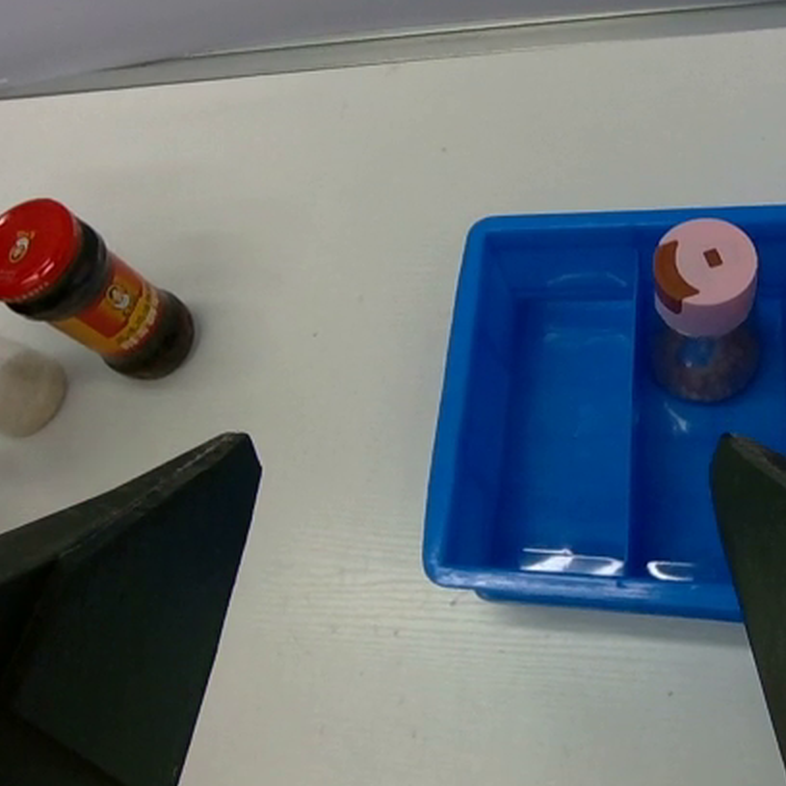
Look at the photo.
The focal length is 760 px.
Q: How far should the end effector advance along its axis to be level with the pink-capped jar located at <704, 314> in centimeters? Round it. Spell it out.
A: Sixteen centimetres.
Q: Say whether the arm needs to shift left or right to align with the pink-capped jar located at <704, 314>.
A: Right.
